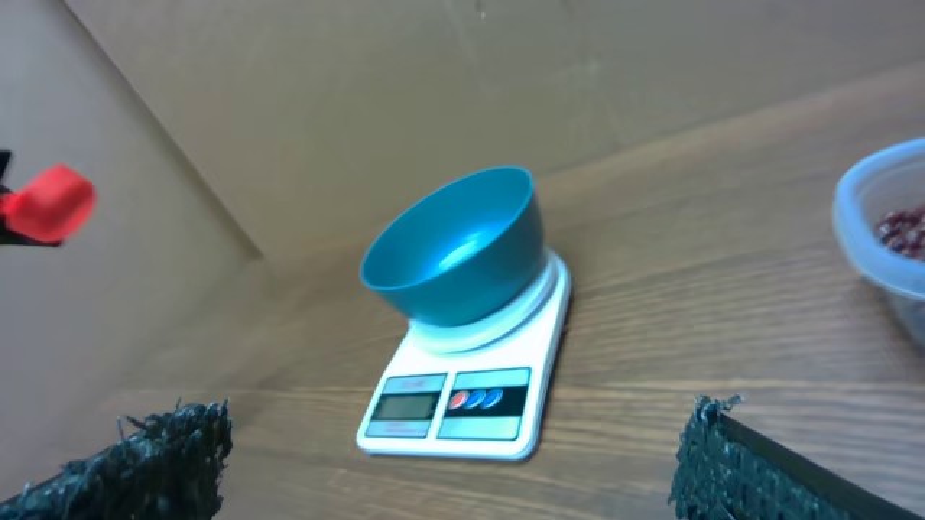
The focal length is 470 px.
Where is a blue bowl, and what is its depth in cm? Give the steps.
Position in the image: (460, 286)
Opposite edges: (385, 298), (536, 208)
Size in pixels = sqrt((536 - 385)^2 + (298 - 208)^2) = 176 px
True size: about 13.4 cm
Distance from the camera = focal length * true size / size in pixels = 470 * 13.4 / 176 = 35.8 cm
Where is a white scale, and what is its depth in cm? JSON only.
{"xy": [457, 402], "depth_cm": 34.2}
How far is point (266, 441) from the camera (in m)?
0.46
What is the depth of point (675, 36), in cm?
50.0
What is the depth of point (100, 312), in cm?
83.6
